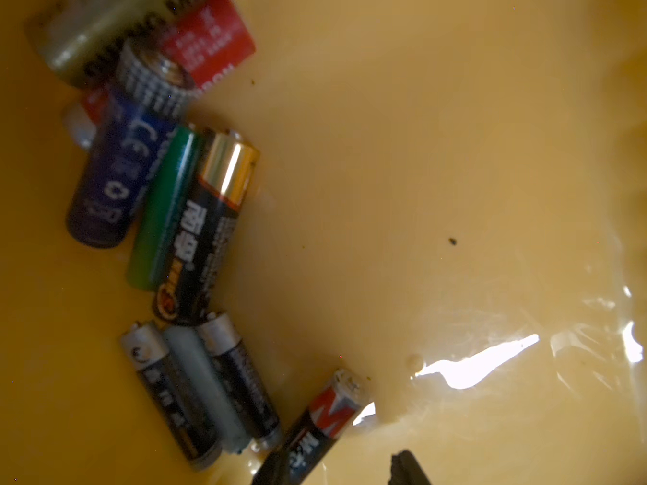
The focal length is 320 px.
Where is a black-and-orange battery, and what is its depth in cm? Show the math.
Pixel: (216, 192)
Edges: (174, 323), (236, 132)
Size in pixels = sqrt((236 - 174)^2 + (323 - 132)^2) = 201 px
Physical size ≈ 5.0 cm
Depth = focal length * physical size / size in pixels = 320 * 5.0 / 201 = 8.0 cm
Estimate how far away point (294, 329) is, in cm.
10.2
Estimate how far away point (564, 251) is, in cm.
9.5
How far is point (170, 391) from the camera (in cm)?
9.2
